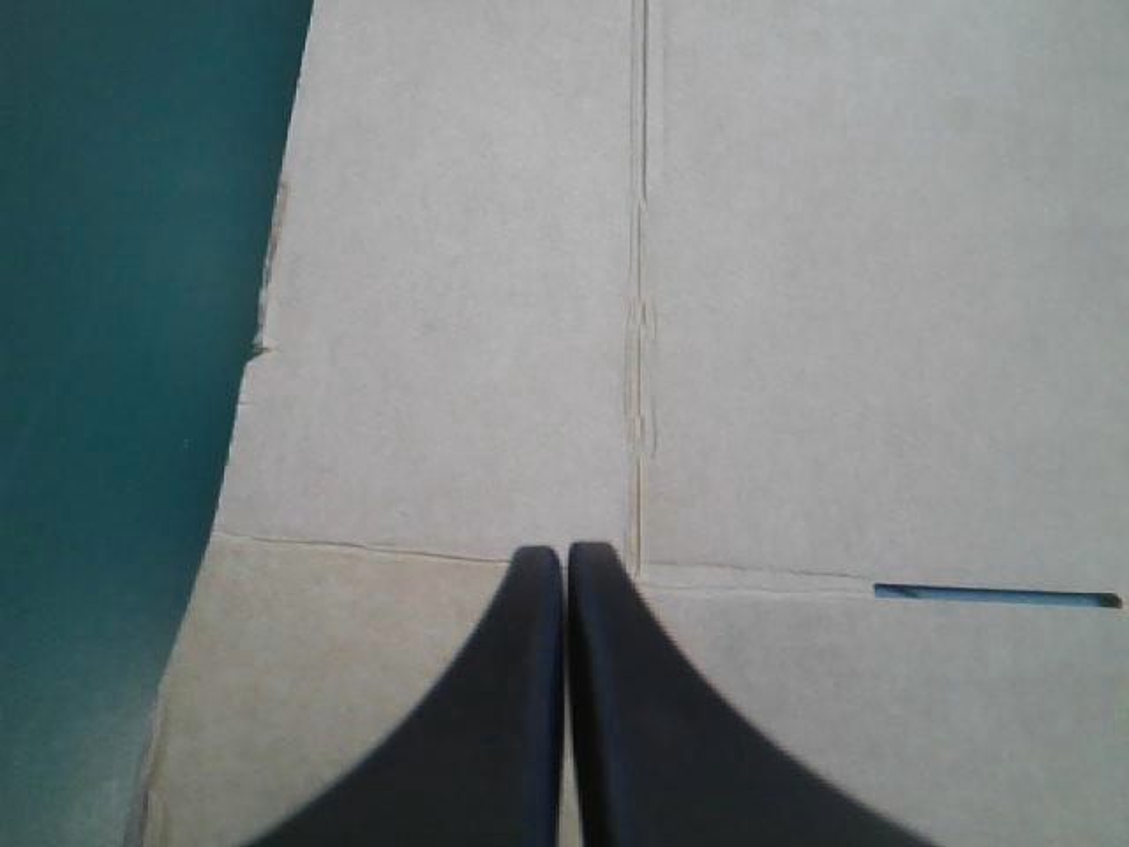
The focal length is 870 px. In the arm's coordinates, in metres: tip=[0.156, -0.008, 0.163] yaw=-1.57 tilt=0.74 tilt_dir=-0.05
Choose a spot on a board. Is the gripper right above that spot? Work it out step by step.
Board: pixel (794, 318)
Where the gripper would land: (549, 660)
Offset right in the image ≈ 0.070 m
Offset up in the image ≈ 0.090 m
Image right, in the arm's axes = (cos(yaw), sin(yaw)) = (cos(-1.57), sin(-1.57)) = (0.001, -1.000)
Image up, in the arm's axes = (-sin(yaw), cos(yaw)) = (1.000, 0.001)
Move = offset right * image right + offset up * image up = 0.070 * (0.001, -1.000) + 0.090 * (1.000, 0.001) = (0.090, -0.070) m
Goal = tip + move = (0.156, -0.008) + (0.090, -0.070) = (0.246, -0.078) m
Distance to move = sqrt(0.090^2 + (-0.070)^2) = 0.114 m
Lined up (within 0.02 m)? 0.114 >= 0.02, so no
